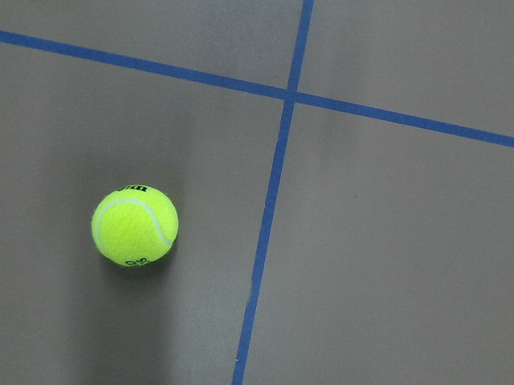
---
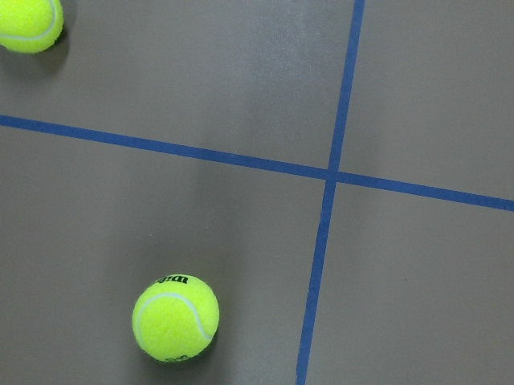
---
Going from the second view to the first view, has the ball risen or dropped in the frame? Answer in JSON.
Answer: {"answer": "risen"}
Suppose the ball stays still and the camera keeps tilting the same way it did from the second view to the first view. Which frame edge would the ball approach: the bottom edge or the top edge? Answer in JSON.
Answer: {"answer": "the top edge"}
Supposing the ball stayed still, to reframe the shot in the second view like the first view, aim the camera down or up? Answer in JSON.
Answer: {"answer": "down"}
